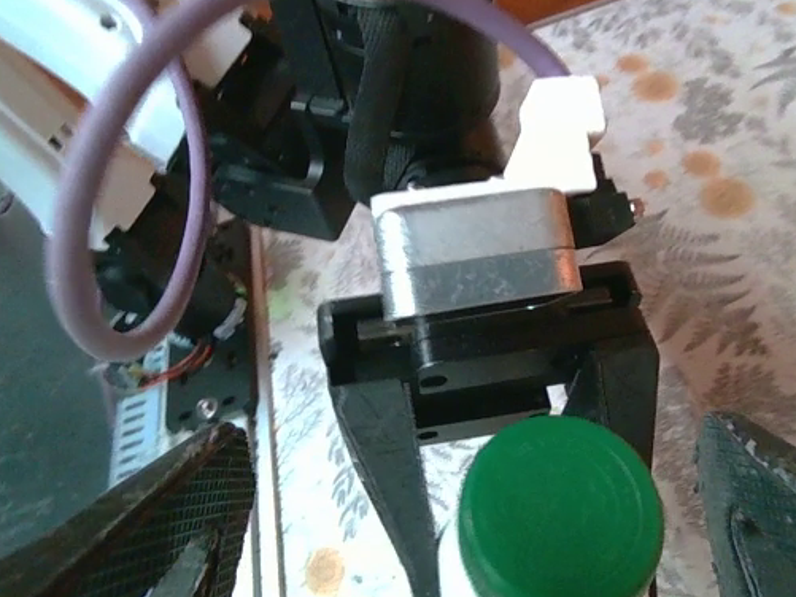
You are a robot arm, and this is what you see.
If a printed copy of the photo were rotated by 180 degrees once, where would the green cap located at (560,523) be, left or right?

Left.

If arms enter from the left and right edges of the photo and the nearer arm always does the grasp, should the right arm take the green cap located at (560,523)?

Yes.

